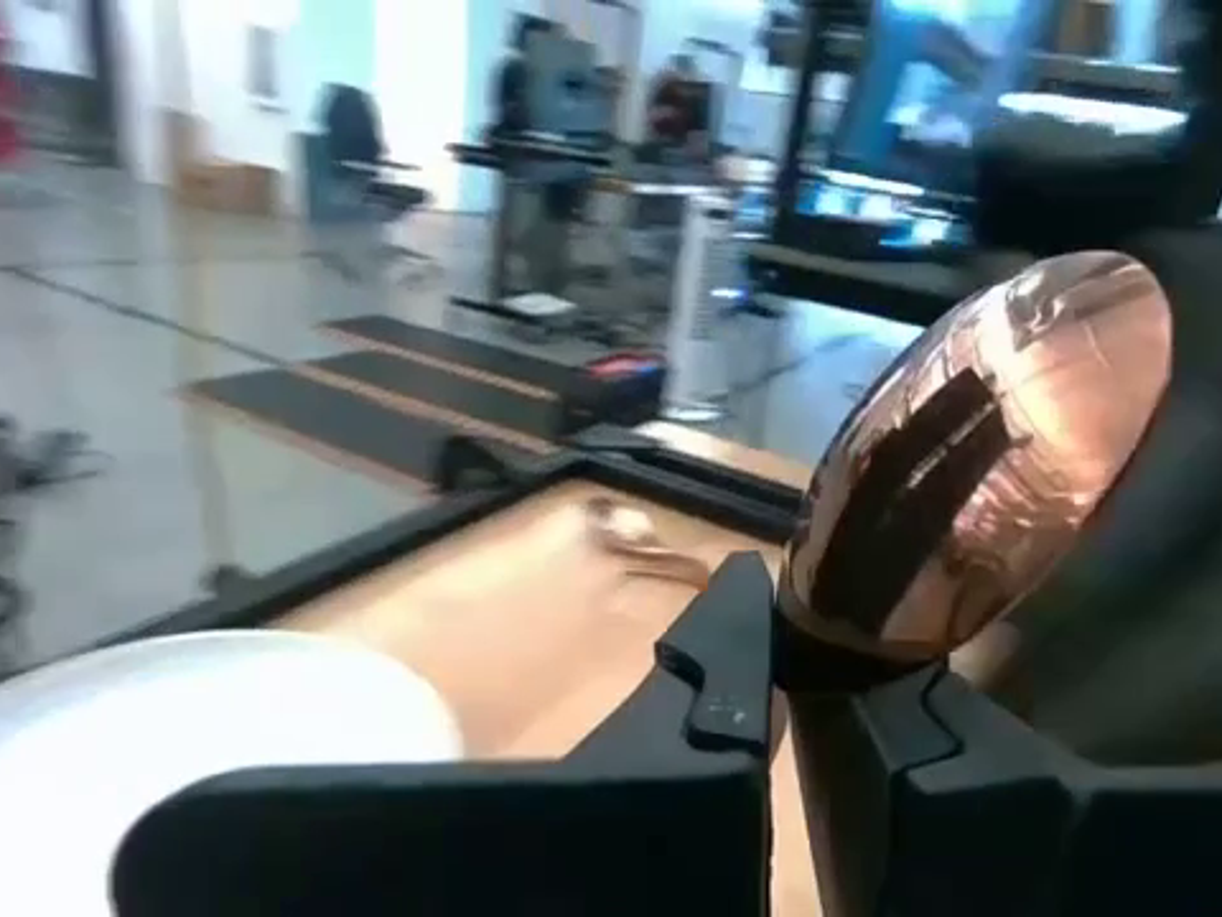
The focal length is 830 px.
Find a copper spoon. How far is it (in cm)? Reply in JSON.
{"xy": [989, 459], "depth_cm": 7.3}
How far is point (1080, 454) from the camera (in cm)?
7.2
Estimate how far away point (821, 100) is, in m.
1.112
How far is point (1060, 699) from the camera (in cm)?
10.0
